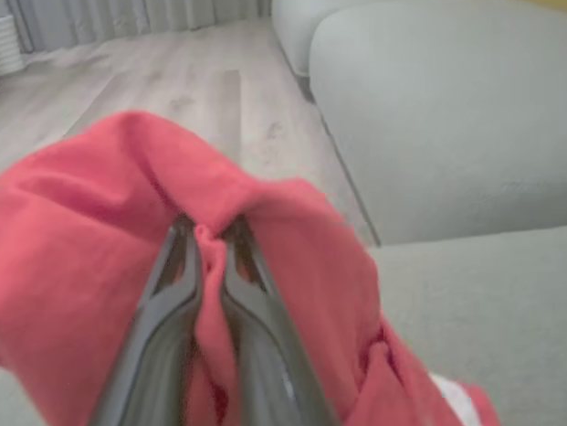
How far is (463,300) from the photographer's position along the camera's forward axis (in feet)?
1.104

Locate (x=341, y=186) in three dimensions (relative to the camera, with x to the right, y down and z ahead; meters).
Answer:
(0.148, -0.072, 1.207)

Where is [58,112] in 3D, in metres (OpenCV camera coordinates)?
(-1.041, -0.466, 1.921)

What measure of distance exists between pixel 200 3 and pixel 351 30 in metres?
2.458

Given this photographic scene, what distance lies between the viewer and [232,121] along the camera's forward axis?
5.381 ft

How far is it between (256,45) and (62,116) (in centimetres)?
123.5

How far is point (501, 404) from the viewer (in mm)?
263

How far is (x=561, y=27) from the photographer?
0.938m

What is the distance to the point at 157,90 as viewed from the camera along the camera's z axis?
2.043 meters

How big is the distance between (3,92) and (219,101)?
144.3cm

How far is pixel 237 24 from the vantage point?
324.6cm

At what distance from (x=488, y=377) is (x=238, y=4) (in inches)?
137.32

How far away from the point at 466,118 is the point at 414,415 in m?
0.580

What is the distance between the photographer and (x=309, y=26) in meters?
1.591

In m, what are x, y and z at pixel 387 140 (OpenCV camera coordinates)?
(0.165, -0.119, 0.754)

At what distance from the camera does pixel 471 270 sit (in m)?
0.367

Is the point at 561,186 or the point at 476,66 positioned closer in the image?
the point at 561,186

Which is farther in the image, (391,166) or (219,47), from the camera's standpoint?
(219,47)

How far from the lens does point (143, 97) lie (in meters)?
1.987

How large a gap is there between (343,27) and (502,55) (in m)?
0.523

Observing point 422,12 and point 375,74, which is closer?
point 375,74

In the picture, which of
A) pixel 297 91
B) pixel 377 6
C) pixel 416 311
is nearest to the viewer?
pixel 416 311

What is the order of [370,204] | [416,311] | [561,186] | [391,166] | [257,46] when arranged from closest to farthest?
[416,311] < [561,186] < [391,166] < [370,204] < [257,46]
